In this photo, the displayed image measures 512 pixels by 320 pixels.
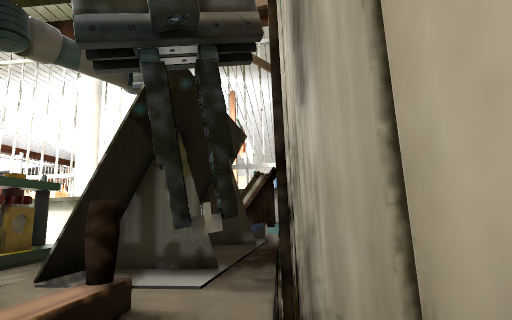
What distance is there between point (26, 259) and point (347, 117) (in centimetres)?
58.3

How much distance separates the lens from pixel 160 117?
197mm

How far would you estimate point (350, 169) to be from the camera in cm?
6.4

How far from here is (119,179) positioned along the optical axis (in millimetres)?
357

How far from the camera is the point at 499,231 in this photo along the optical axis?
2.4 centimetres

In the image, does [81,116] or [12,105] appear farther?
[12,105]

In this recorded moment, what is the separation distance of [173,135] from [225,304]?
5.46 inches

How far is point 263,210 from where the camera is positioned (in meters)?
1.289

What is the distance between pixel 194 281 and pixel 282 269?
24.7 centimetres

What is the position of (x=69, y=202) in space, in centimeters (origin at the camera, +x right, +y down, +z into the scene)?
(-137.2, 31.3, 209.0)

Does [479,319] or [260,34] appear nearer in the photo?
[479,319]

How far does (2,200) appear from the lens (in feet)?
1.537

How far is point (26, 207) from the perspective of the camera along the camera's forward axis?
1.595 ft

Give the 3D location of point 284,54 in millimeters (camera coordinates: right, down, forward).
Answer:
(41, -152, 409)

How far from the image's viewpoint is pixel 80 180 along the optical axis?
83.03 inches

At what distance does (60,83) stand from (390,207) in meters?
4.343

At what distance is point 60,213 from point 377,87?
2.531 meters

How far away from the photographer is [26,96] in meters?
3.841

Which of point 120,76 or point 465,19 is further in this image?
point 120,76

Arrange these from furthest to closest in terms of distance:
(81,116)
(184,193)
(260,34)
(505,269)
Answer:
(81,116) > (260,34) > (184,193) > (505,269)

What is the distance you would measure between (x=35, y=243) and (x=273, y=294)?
1.758 feet

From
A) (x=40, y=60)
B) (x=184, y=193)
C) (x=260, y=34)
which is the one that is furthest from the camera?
(x=40, y=60)

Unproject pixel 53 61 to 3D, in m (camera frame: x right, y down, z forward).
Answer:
(-0.613, -0.298, 0.861)
